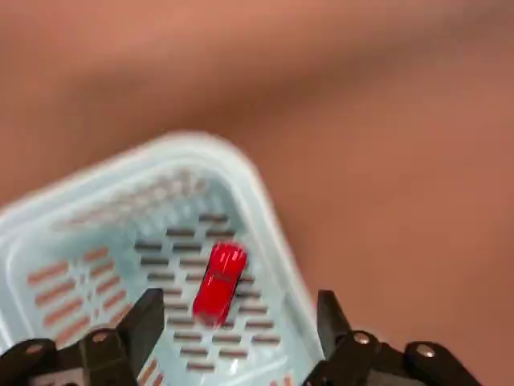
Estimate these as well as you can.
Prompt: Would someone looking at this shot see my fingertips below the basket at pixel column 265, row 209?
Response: Yes.

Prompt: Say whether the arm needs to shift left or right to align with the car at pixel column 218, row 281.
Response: Left.

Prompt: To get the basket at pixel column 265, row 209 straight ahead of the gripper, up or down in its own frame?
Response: Up.

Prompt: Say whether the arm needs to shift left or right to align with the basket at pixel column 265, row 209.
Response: Right.

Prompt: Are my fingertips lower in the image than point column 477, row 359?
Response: No.

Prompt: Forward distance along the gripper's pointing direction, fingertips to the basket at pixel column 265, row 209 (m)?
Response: 0.080 meters.

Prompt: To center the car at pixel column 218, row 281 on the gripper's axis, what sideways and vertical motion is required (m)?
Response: Left by 0.042 meters, down by 0.075 meters.

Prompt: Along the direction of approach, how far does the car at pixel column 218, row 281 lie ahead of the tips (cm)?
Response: 20.2 centimeters.

